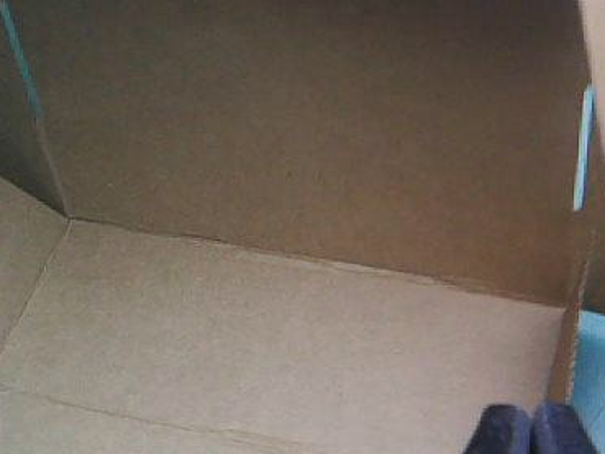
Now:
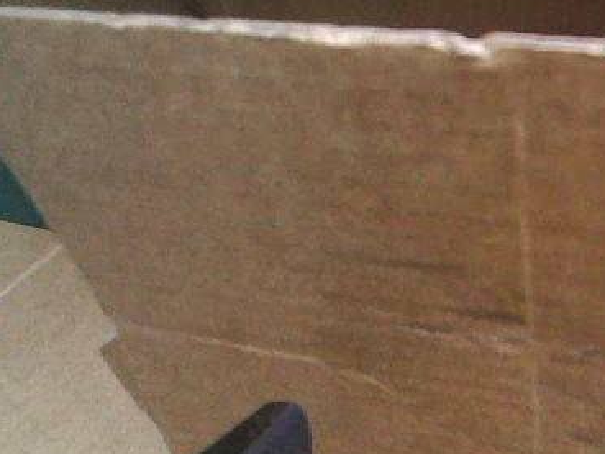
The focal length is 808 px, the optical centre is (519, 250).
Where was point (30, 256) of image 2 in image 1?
out of view
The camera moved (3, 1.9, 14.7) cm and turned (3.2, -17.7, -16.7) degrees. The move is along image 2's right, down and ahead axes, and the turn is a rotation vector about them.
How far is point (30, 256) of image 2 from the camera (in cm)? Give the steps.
In image 1: out of view, so can't triangulate
Estimated depth ~ 32.7 cm
